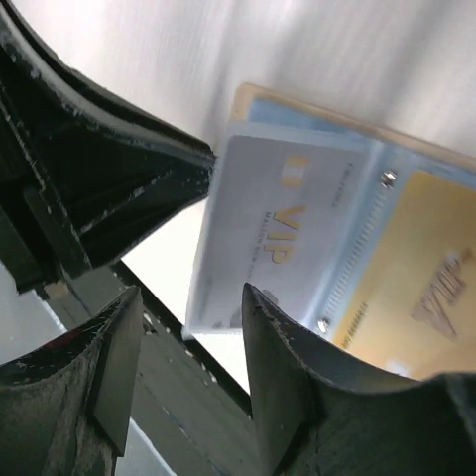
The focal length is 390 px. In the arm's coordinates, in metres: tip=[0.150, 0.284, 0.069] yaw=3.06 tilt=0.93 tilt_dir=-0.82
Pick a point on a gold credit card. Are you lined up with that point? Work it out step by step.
Gold credit card: at (432, 309)
Spot straight below the gripper: (217, 283)
Offset right in the image ≈ 0.069 m
Offset up in the image ≈ -0.002 m
Image right, in the arm's axes = (cos(yaw), sin(yaw)) = (cos(3.06), sin(3.06)) = (-0.997, 0.082)
Image up, in the arm's axes = (-sin(yaw), cos(yaw)) = (-0.082, -0.997)
Move = offset right * image right + offset up * image up = 0.069 * (-0.997, 0.082) + (-0.002) * (-0.082, -0.997) = (-0.069, 0.008) m
New position = tip + move = (0.150, 0.284) + (-0.069, 0.008) = (0.081, 0.292) m
Length of the move = sqrt((-0.069)^2 + 0.008^2) = 0.069 m
Lined up (within 0.02 m)? 0.069 >= 0.02, so no
